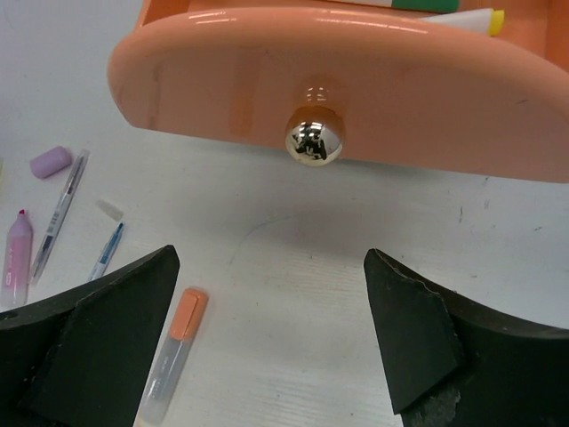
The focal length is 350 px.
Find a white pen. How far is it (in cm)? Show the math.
Pixel: (76, 173)
Edges: (31, 282), (85, 150)
Apparent size = sqrt((85 - 31)**2 + (282 - 150)**2) = 143 px
Physical size ~ 15.4 cm
Depth = focal length * physical size / apparent size = 350 * 15.4 / 143 = 37.7 cm
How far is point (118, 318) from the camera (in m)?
0.099
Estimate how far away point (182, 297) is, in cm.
32.2
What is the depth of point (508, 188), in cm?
31.4
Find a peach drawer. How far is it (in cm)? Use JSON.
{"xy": [413, 92], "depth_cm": 10.8}
